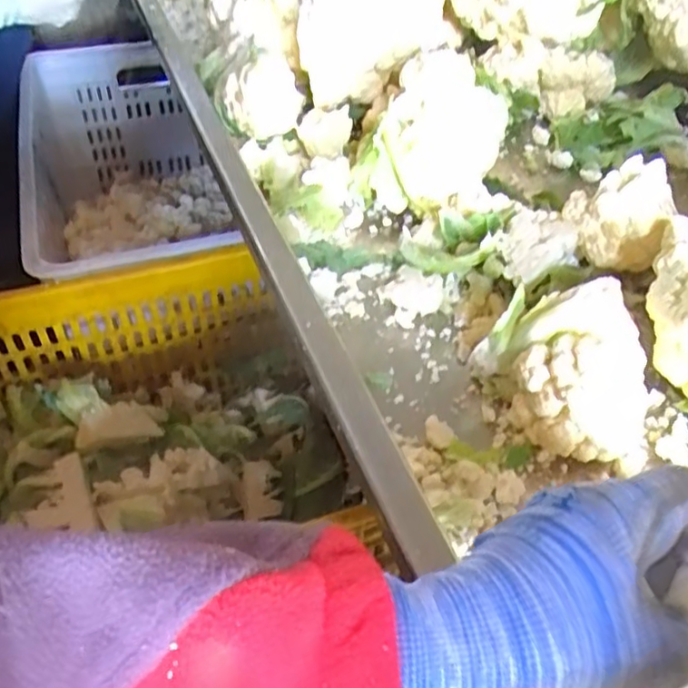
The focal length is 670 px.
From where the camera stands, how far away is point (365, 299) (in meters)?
0.46

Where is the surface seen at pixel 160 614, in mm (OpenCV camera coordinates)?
(-52, 77, 189)

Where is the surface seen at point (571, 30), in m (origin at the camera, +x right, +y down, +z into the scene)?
(0.198, -0.273, 0.580)

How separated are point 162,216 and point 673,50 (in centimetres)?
61.8

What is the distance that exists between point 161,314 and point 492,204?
0.41 m

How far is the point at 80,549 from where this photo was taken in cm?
19.8

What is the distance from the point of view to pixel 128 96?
1015 millimetres

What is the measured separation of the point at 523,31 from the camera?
575mm

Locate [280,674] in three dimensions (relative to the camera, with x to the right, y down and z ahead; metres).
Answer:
(-0.018, 0.093, 0.188)

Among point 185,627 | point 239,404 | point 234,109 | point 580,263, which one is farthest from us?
point 239,404

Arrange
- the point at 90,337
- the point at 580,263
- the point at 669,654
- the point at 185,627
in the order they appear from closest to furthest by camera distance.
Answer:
1. the point at 185,627
2. the point at 669,654
3. the point at 580,263
4. the point at 90,337

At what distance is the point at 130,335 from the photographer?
2.349 ft

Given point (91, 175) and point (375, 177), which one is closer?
point (375, 177)

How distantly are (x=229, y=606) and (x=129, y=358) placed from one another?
590 mm

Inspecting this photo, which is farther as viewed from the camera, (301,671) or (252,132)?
(252,132)

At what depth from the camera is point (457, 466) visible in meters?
0.36

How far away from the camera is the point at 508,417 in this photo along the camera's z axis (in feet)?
1.28

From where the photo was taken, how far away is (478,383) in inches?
16.04

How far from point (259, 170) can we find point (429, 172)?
135 millimetres

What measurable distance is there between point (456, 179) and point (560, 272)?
11.0 cm

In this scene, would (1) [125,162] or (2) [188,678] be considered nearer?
(2) [188,678]

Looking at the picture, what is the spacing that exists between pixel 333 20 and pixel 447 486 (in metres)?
0.37

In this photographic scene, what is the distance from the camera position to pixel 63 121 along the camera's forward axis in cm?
101.7
